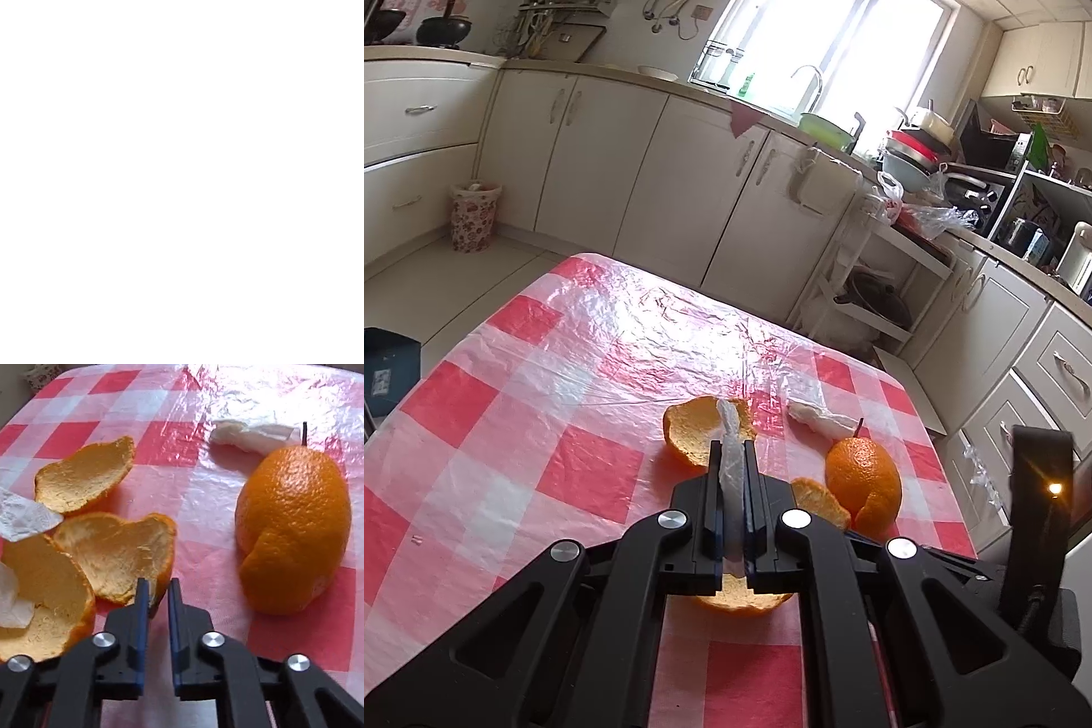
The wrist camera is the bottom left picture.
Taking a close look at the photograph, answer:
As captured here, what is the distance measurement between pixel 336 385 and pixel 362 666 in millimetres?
267

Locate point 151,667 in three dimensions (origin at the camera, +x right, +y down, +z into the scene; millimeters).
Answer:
(-14, 59, 122)

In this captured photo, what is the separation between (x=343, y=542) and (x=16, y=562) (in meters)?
0.169

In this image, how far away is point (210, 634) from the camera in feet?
0.271

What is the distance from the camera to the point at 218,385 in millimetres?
242

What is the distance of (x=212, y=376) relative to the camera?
10.01 inches

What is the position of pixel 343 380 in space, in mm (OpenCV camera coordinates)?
(187, -178, 224)

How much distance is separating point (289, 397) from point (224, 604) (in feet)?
0.670

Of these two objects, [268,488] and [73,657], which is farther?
[268,488]

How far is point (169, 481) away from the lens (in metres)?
0.182

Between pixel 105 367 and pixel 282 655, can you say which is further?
pixel 105 367

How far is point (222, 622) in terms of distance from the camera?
0.130 meters

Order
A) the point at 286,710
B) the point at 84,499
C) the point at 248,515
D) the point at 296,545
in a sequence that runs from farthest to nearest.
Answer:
the point at 84,499
the point at 248,515
the point at 296,545
the point at 286,710

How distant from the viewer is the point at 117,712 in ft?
0.362

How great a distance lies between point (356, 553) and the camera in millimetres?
134

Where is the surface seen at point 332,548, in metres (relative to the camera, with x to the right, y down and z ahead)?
(0.069, 0.002, 0.112)

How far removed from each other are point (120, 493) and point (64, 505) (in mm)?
40

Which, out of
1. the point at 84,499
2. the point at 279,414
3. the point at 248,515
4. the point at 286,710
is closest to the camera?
the point at 286,710

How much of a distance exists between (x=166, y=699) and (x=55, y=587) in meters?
0.078

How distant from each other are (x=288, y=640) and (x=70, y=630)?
0.342 ft

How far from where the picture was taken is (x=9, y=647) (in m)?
0.111

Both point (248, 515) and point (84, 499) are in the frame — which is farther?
point (84, 499)

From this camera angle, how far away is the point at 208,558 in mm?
149
